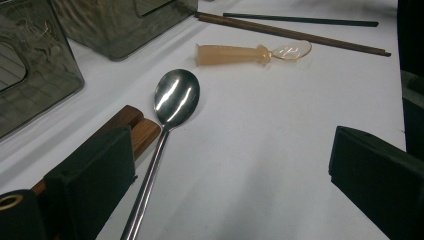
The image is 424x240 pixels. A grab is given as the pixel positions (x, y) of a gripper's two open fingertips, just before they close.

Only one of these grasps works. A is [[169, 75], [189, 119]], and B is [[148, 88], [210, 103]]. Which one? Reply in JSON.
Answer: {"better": "B", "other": "slips"}

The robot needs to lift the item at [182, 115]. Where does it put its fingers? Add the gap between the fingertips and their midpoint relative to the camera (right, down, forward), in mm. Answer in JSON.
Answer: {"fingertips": [[134, 94], [220, 101]], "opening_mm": 72, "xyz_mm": [-29, -19, 184]}

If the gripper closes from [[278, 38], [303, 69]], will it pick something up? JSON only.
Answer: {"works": false, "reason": "slips"}

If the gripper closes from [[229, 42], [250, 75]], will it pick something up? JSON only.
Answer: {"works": true}

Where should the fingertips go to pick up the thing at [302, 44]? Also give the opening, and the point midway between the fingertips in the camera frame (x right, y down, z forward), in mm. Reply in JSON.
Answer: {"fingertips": [[248, 43], [273, 73]], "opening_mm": 55, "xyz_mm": [53, -69, 239]}

